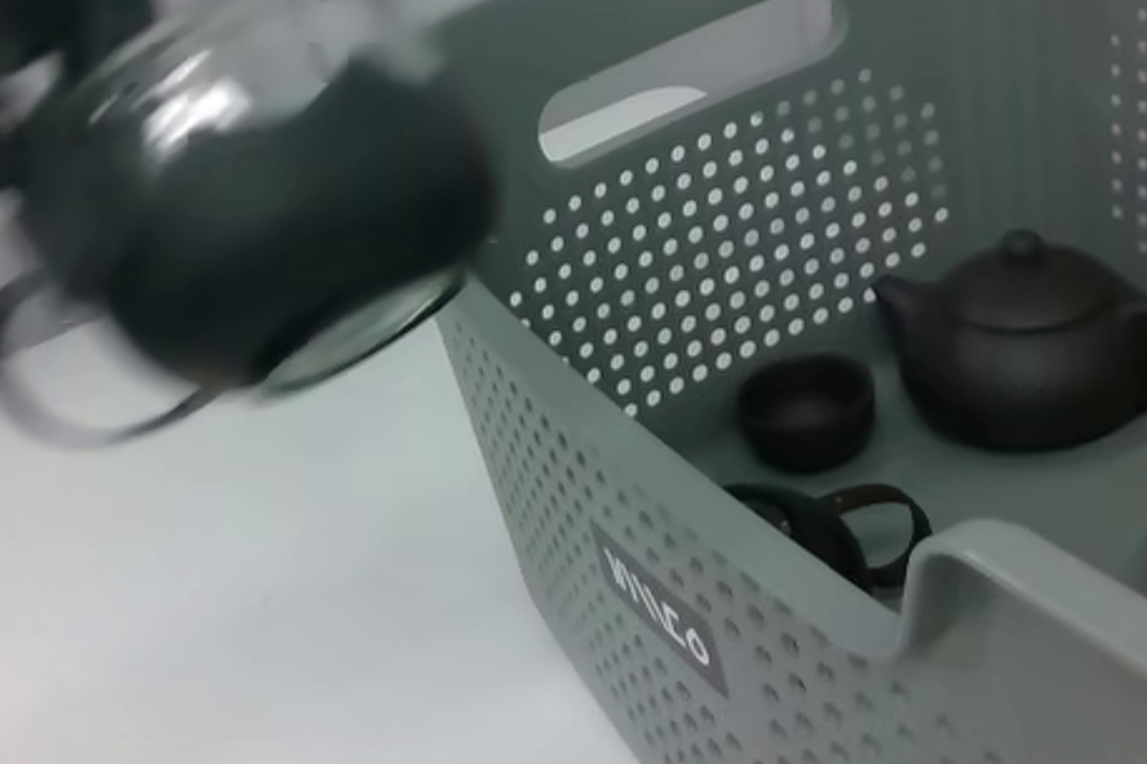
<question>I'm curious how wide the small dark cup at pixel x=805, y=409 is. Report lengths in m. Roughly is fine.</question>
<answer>Best guess: 0.05 meters.</answer>
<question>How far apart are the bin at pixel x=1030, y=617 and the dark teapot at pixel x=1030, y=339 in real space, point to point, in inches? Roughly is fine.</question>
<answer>roughly 12 inches</answer>
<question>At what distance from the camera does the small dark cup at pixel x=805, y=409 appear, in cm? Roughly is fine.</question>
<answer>About 53 centimeters from the camera.</answer>
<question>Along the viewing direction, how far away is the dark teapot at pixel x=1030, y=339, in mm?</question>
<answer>About 491 millimeters from the camera.</answer>
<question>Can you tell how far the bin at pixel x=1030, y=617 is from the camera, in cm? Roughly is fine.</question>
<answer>Around 20 centimeters.</answer>
